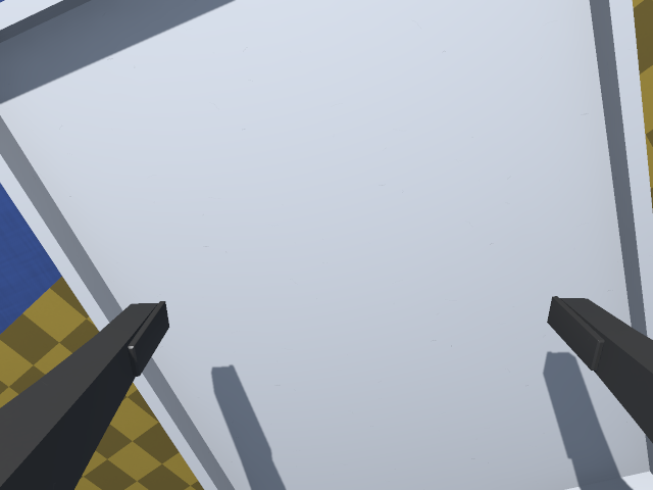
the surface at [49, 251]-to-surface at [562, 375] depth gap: 2.2 centimetres
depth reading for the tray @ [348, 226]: 13.2 centimetres
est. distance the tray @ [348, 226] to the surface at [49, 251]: 8.8 centimetres
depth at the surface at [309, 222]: 13.1 centimetres
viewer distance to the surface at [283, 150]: 12.3 centimetres
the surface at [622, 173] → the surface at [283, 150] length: 9.2 centimetres
